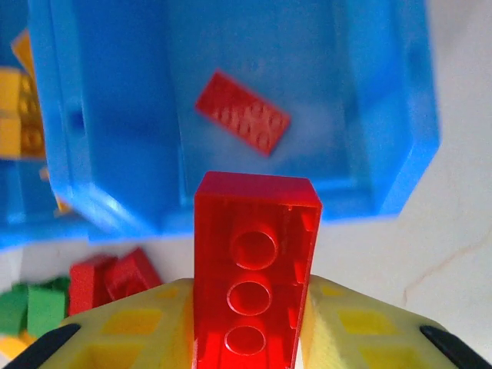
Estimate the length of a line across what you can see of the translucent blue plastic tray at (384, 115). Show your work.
True span ≈ 16.3 cm
Edges: (44, 125), (439, 125)
Span in the image = 439 − 44 = 395 px
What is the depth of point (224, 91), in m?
0.213
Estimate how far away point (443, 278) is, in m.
0.217
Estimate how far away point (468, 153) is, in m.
0.210
